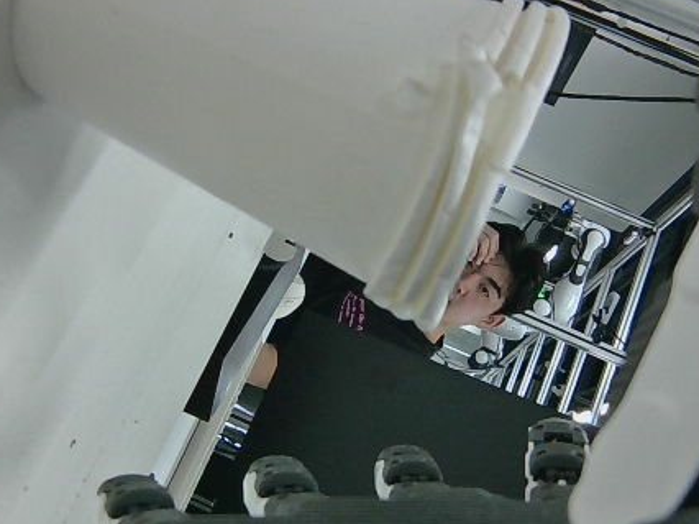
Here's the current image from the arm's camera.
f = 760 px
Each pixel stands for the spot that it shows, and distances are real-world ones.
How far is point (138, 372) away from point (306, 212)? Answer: 235 millimetres
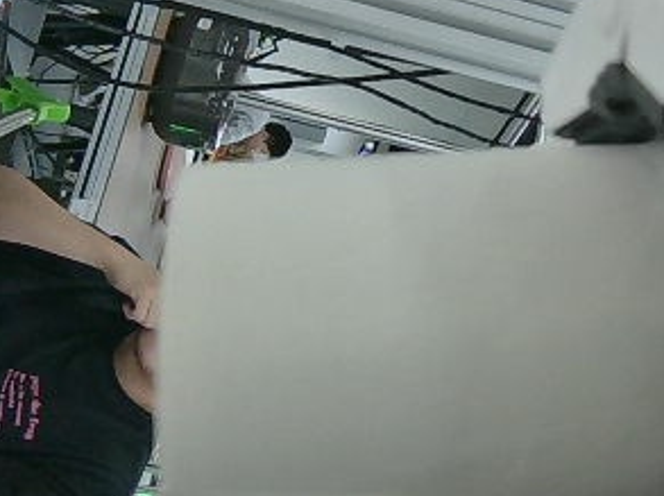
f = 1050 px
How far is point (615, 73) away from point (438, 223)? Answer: 24 millimetres
